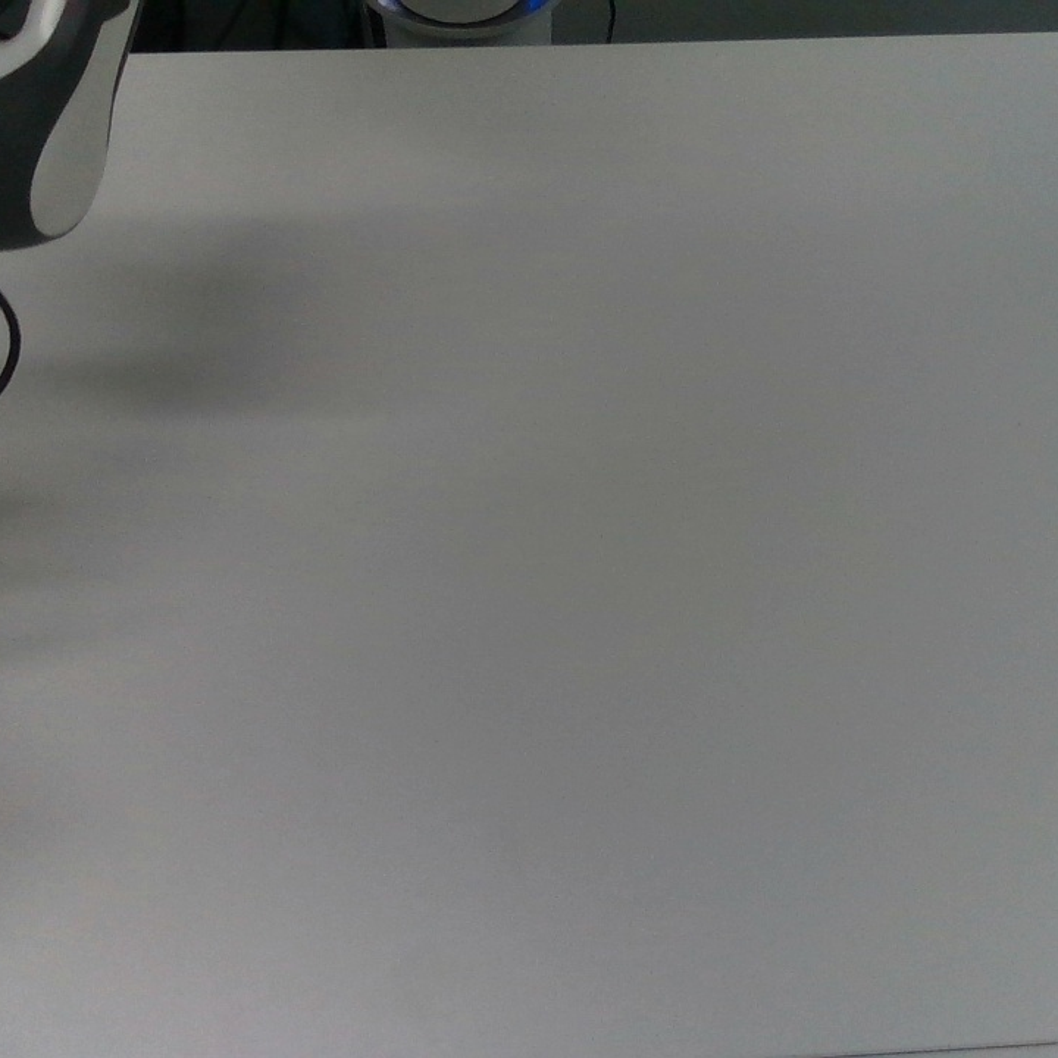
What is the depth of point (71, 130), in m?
0.635
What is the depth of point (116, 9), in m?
0.644
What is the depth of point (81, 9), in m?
0.625
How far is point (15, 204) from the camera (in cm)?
63.2
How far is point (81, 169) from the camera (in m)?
0.650
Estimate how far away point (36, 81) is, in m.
0.620
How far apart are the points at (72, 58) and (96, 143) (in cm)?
4.3
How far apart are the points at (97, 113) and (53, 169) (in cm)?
4.1
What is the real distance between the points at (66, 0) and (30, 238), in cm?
11.5
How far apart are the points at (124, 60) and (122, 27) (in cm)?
2.1
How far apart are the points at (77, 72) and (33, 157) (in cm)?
4.8
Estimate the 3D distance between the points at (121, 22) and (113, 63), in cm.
2.0
